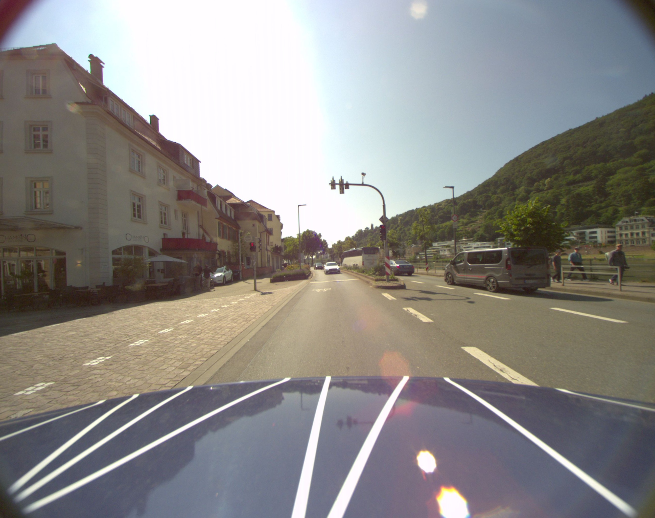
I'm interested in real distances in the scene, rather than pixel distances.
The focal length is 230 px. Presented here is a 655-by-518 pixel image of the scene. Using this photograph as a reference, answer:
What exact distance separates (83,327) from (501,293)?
47.8 ft

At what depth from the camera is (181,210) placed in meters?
21.0

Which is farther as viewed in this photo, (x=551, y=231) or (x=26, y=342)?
(x=551, y=231)

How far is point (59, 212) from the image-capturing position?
12.8 meters

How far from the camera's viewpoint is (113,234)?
13941 millimetres

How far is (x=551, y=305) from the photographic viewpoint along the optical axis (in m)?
7.82

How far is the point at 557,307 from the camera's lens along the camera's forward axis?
292 inches

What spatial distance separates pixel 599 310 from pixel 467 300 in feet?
11.1

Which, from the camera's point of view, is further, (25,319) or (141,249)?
(141,249)

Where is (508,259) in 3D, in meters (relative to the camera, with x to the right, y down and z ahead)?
(7.04, -0.08, 9.02)

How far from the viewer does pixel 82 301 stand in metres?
10.7

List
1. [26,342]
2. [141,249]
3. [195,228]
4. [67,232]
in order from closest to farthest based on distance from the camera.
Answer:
[26,342] → [67,232] → [141,249] → [195,228]

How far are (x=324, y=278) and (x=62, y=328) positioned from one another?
17.3m

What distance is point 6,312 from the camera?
35.4 ft

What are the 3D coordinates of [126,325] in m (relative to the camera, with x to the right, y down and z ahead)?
(-5.84, 1.84, 6.65)

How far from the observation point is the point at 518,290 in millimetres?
8745

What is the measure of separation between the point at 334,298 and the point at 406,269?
12710mm

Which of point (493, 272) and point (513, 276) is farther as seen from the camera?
point (493, 272)

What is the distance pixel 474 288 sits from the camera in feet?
40.2

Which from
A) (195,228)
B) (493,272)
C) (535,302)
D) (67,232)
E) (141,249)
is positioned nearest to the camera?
(535,302)

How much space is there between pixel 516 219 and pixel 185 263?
71.1 ft

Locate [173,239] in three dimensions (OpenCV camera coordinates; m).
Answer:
(-13.32, -1.92, 19.69)

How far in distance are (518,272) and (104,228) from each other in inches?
820
